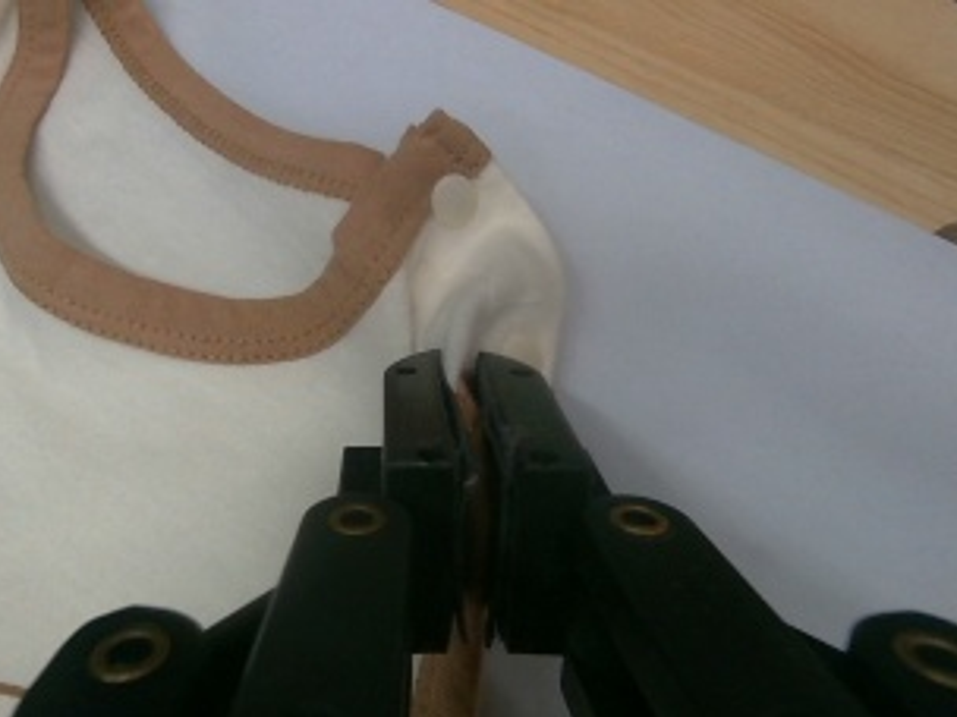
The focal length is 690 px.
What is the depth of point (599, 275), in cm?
12.4
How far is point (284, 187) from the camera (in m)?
0.13
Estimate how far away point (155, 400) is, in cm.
11.6
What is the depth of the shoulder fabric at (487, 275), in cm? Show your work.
Physical size ≈ 2.4 cm
Endpoints: (408, 282), (562, 269)
Apparent size = √((562 − 408)² + (282 − 269)²) = 155 px
Depth = focal length × physical size / apparent size = 690 × 2.4 / 155 = 10.7 cm
